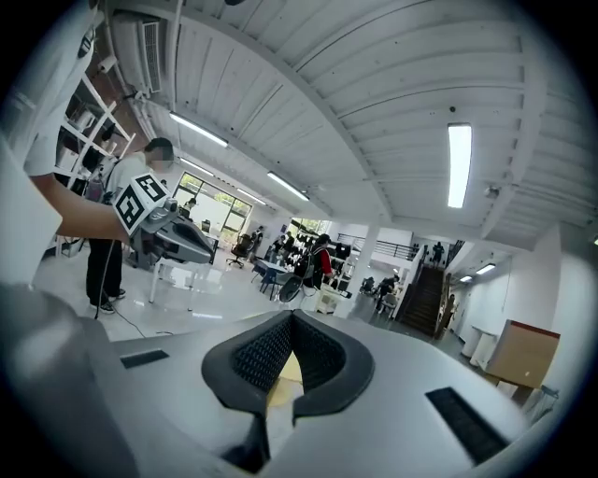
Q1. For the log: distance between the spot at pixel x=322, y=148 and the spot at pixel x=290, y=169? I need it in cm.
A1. 115.9 centimeters

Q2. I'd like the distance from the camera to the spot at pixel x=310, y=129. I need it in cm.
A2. 171.8 centimeters.

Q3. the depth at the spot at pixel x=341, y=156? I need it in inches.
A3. That's 80.0 inches.

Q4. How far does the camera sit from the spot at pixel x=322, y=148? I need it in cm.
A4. It's 203.5 centimeters away.

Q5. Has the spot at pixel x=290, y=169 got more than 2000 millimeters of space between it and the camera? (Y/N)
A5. Y

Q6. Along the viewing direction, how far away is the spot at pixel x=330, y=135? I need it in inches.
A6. It's about 67.4 inches away.

